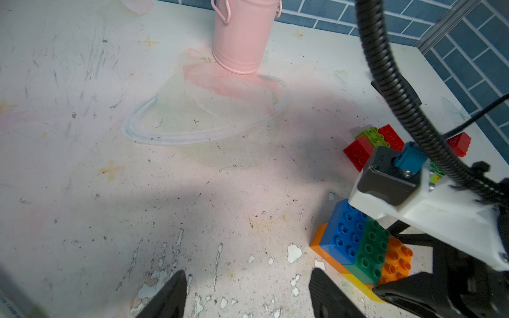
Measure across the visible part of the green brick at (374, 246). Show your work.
True size: about 6.2 cm
Edges: (358, 278), (384, 229)
Apparent size = sqrt((384 - 358)^2 + (278 - 229)^2) = 55 px
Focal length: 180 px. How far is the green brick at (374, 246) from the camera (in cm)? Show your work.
Distance = focal length * true size / apparent size = 180 * 6.2 / 55 = 20.3 cm
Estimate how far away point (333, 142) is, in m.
0.31
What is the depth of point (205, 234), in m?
0.20
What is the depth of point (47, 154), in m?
0.20
